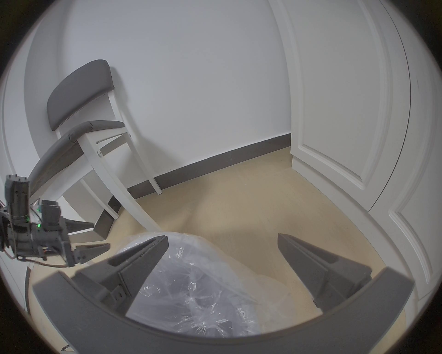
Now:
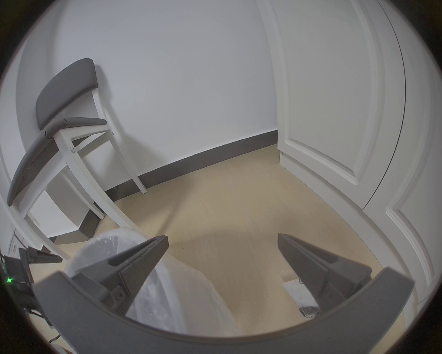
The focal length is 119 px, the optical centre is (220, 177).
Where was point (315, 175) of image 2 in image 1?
[326, 179]
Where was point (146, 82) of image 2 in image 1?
[164, 87]
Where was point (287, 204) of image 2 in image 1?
[300, 206]
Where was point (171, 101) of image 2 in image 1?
[188, 105]
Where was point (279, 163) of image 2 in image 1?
[291, 167]
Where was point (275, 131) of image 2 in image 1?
[289, 135]
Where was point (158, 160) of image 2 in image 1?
[174, 163]
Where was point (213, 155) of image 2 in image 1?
[228, 158]
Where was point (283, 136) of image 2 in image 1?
[296, 141]
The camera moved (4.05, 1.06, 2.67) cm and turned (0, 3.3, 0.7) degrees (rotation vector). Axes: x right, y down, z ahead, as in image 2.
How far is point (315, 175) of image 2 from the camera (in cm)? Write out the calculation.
Match in image 1: (326, 179)
Lens distortion: too large to triangulate
Depth ~ 34.3 cm
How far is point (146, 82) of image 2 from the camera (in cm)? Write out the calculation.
Match in image 1: (164, 87)
Lens distortion: too large to triangulate
Depth ~ 38.0 cm
